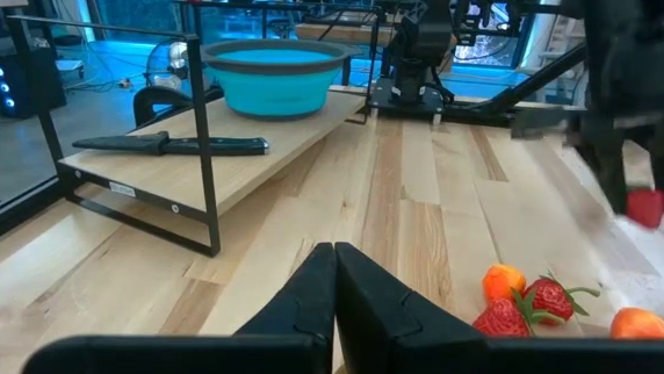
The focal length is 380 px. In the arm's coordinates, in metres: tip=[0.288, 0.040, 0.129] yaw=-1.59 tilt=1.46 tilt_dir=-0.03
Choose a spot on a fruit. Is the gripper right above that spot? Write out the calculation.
Fruit: at (504, 278)
Going straight down, the gripper lands: below the picture
Error right in the picture ~ 0.141 m
Error up in the picture ~ 0.131 m
Picture right, in the arm's axes = (cos(yaw), sin(yaw)) = (cos(-1.59), sin(-1.59)) = (-0.019, -1.000)
Picture up, in the arm's axes = (-sin(yaw), cos(yaw)) = (1.000, -0.019)
Move = error right * picture right + error up * picture up = 0.141 * (-0.019, -1.000) + 0.131 * (1.000, -0.019) = (0.128, -0.143) m
Goal = tip + move = (0.288, 0.040) + (0.128, -0.143) = (0.416, -0.103) m
Distance to move = sqrt(0.128**2 + (-0.143)**2) = 0.192 m
Lined up (within 0.02 m)? 0.192 >= 0.02, so no
